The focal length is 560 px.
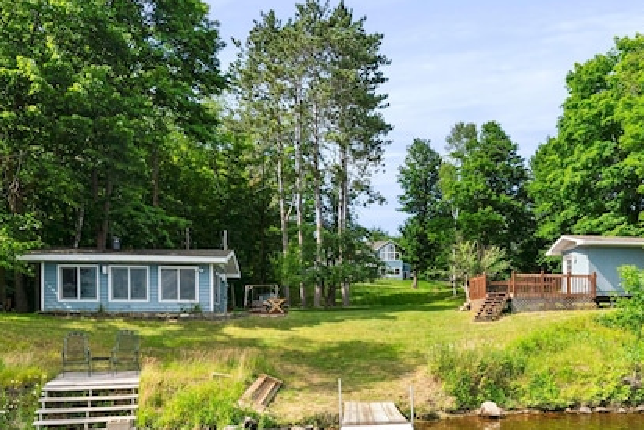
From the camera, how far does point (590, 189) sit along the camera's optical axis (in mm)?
35166

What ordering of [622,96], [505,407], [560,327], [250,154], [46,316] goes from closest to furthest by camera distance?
[505,407] → [560,327] → [46,316] → [622,96] → [250,154]

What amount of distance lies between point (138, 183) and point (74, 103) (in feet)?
19.2

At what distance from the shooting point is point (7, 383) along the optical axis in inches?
593

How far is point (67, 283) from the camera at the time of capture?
1132 inches

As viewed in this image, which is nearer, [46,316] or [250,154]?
[46,316]

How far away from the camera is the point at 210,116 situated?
3458cm

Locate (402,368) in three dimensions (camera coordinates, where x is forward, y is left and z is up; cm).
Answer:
(1827, -269, -509)

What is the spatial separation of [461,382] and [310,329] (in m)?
10.1

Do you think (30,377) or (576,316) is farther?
(576,316)

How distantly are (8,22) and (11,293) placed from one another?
15.3m

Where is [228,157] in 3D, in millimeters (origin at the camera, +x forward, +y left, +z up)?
(43669, 6811, 4279)

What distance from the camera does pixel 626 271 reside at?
15543 millimetres

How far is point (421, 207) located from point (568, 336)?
35.8 m

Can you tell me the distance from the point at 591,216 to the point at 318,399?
26.9m

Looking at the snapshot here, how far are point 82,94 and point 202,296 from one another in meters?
10.9

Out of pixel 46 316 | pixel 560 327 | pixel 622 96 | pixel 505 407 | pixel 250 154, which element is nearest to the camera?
pixel 505 407

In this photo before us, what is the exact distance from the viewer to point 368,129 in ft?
125

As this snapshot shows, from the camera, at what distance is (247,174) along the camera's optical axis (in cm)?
4215

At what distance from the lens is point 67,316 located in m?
27.1

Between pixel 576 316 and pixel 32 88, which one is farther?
pixel 32 88

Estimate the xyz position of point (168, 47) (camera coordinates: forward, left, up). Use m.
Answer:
(32.86, 8.34, 9.19)

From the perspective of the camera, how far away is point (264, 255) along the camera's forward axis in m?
45.1
